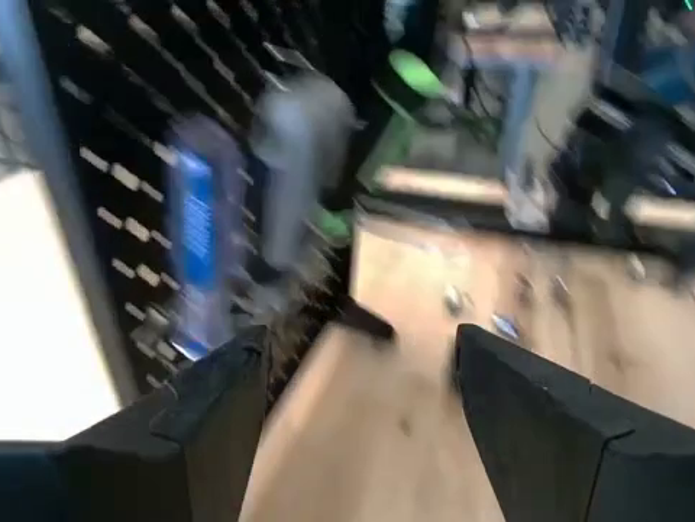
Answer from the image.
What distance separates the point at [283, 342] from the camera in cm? 39.7cm.
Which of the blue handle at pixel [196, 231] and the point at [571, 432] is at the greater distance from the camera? The blue handle at pixel [196, 231].
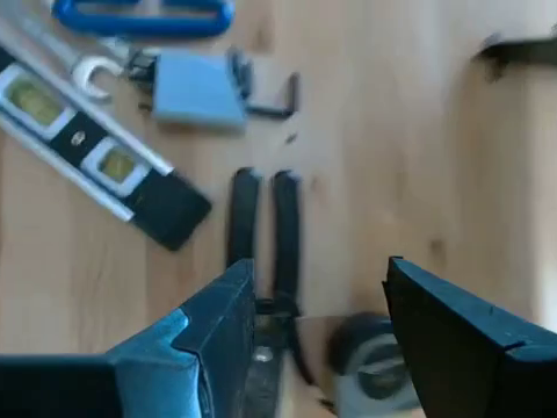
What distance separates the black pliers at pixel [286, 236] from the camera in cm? 24.0cm.
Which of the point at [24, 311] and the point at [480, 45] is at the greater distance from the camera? The point at [480, 45].
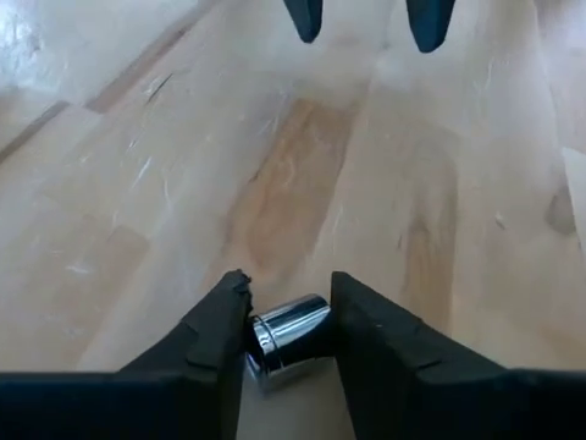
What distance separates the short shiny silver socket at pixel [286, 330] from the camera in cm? 7.8cm.
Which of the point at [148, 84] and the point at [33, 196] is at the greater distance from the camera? The point at [148, 84].
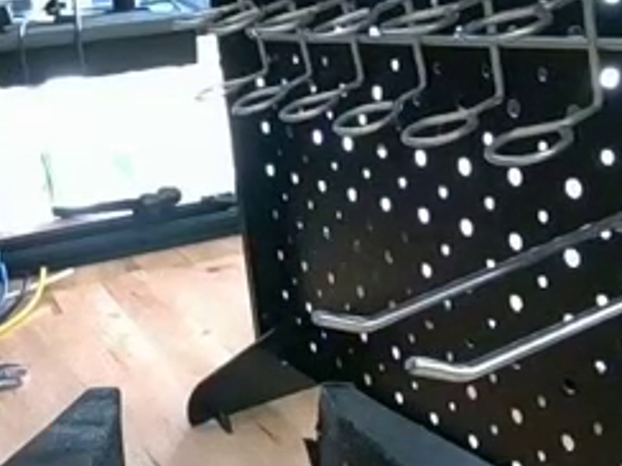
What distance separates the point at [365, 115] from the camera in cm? 37.7cm.
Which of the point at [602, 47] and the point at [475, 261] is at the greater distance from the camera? The point at [475, 261].
